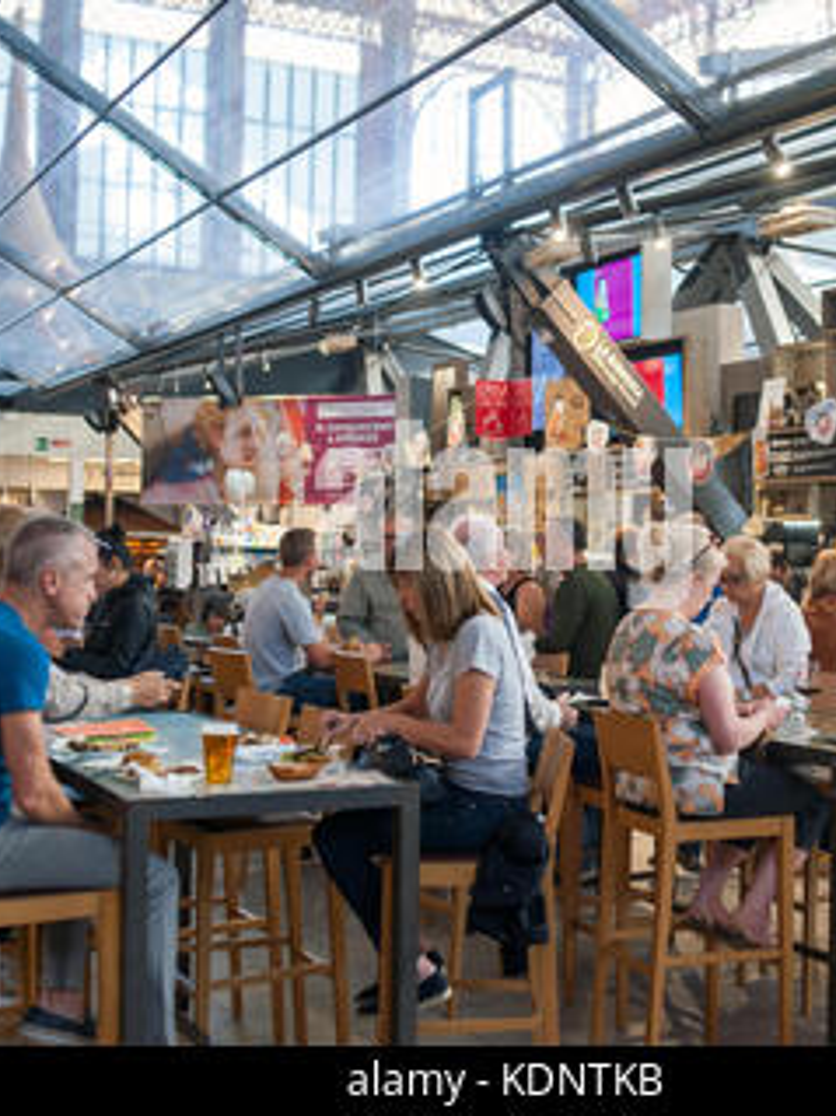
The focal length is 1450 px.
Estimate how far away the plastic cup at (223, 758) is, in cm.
323.3
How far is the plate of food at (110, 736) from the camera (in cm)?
413.7
